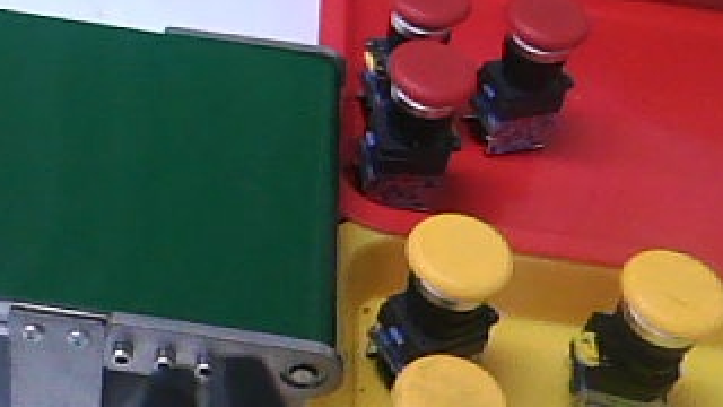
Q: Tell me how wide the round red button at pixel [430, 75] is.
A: 3.5 cm
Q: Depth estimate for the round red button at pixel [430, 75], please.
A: 45.9 cm
